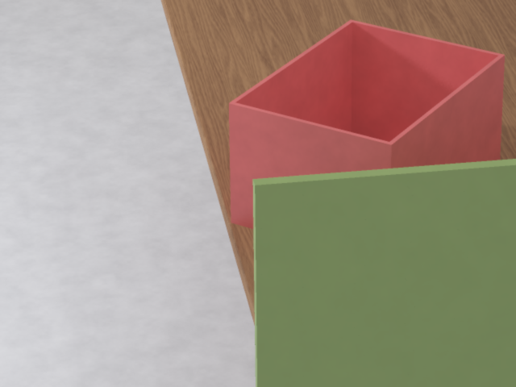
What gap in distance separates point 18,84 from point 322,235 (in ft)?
8.92

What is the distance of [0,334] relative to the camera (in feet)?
15.48

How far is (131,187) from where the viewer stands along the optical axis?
17.454 feet

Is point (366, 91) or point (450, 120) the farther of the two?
point (366, 91)

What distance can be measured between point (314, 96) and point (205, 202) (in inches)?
57.91

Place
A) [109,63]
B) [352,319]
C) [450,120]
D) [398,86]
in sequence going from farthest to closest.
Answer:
1. [109,63]
2. [398,86]
3. [450,120]
4. [352,319]

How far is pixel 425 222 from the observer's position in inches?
129.16

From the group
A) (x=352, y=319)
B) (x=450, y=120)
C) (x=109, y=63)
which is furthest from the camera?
(x=109, y=63)

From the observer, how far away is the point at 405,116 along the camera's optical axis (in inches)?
152.79

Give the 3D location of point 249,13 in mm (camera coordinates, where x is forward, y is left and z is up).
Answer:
(4463, 17, 366)

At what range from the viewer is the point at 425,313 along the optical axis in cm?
335.4

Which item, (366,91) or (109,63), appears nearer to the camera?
(366,91)

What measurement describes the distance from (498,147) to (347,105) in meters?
0.29

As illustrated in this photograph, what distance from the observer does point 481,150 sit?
12.269ft

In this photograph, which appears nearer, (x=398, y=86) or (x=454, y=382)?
(x=454, y=382)

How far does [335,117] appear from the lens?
3892 mm

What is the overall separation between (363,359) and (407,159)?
0.34 metres

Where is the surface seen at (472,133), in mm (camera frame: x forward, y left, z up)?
(3687, -359, 101)

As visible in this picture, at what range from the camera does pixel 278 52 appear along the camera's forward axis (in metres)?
4.29

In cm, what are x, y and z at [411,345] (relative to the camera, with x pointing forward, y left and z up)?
(337.7, -23.6, -23.3)

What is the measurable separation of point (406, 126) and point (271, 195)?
2.363 feet

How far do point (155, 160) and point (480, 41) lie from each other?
1.33 meters

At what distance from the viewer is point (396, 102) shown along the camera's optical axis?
3879mm
